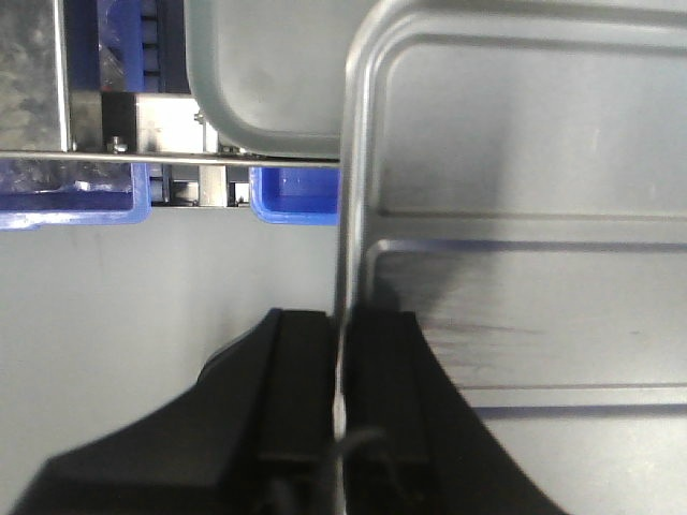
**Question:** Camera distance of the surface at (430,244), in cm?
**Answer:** 12.7 cm

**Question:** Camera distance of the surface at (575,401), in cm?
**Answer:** 14.5 cm

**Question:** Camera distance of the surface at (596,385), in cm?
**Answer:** 14.4 cm

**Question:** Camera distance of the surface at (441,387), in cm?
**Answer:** 8.8 cm

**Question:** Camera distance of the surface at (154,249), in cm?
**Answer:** 94.3 cm

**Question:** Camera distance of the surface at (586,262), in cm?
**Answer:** 13.2 cm

